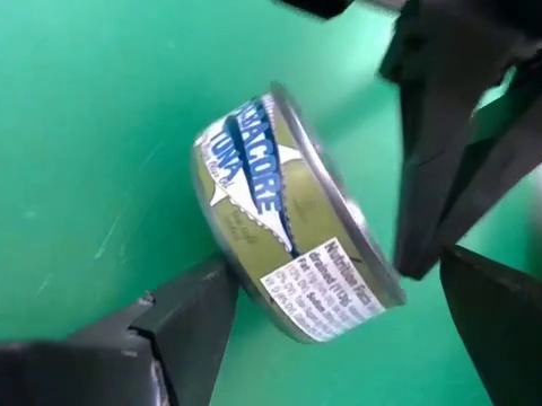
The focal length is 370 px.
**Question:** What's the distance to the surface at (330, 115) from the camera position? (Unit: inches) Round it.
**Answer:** 9

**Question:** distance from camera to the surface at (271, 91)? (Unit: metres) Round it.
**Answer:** 0.10

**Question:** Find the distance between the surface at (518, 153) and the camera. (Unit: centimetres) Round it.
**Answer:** 10

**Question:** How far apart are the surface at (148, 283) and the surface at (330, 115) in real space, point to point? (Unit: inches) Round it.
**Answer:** 6

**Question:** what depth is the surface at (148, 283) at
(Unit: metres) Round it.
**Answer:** 0.14

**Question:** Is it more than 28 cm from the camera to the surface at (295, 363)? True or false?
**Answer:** False

